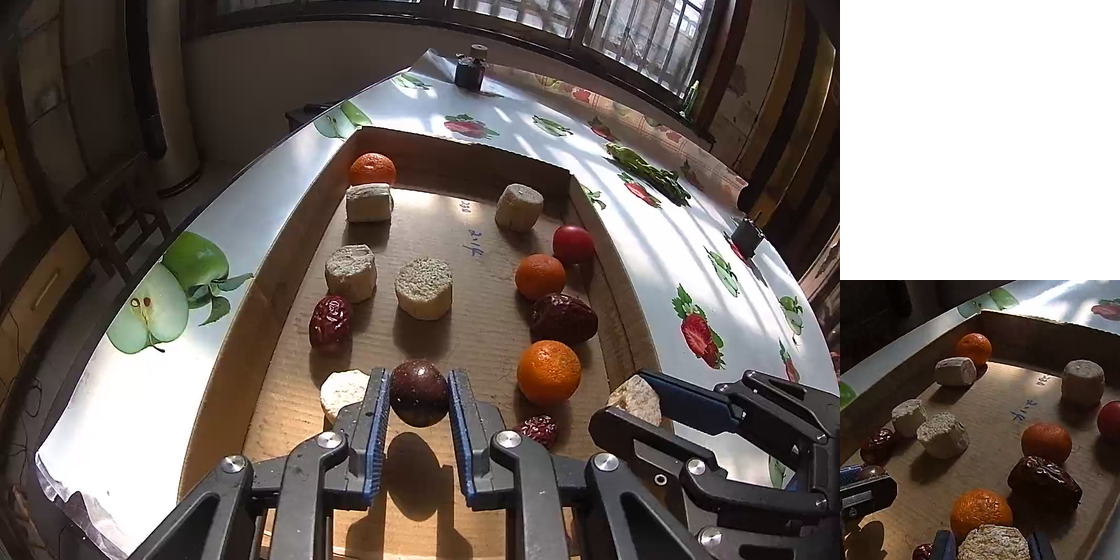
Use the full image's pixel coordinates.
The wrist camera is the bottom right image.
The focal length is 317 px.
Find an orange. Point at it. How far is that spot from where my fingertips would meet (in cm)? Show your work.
Where the fingertips would meet: pixel (990, 544), depth ≈ 12.9 cm
Orange: pixel (981, 509), depth ≈ 16.0 cm
Ahead = object depth - fingertip depth = 16.0 - 12.9 = 3.1 cm
Right of the fingertips ≈ -0.4 cm
Down from the fingertips ≈ -1.0 cm
Distance = √(ahead² + right² + down²) = √(3.1² + (-0.4)² + (-1.0)²) = 3.3 cm
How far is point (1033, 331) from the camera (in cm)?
29.2
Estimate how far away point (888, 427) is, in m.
0.262
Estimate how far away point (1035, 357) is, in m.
0.296
